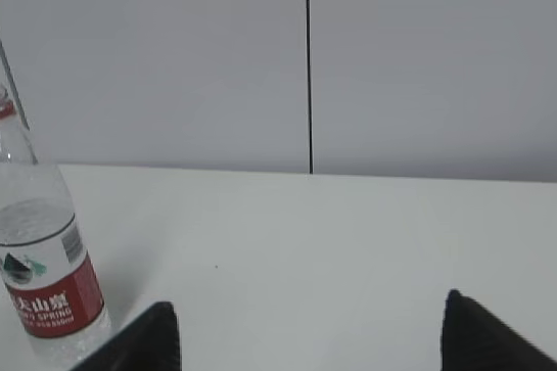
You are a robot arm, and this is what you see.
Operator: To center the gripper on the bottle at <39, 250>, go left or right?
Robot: It's left for the bottle at <39, 250>.
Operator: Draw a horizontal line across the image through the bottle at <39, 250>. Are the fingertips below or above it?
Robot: The fingertips appear below the bottle at <39, 250> in the image.
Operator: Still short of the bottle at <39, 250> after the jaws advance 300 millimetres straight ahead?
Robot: Nope.
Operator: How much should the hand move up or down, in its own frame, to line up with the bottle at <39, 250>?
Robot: Move the gripper 90 millimetres down.
